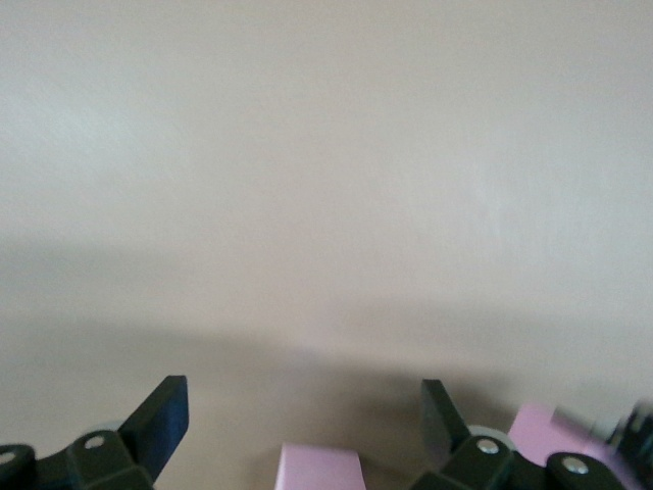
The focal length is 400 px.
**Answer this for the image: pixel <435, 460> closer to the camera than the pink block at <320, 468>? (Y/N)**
Y

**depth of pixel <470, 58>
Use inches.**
11.9 in

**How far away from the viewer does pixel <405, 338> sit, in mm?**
311 mm

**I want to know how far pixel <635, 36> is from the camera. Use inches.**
12.4 in

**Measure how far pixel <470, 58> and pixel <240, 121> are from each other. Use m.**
0.183 m

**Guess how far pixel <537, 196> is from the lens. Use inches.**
12.4 in

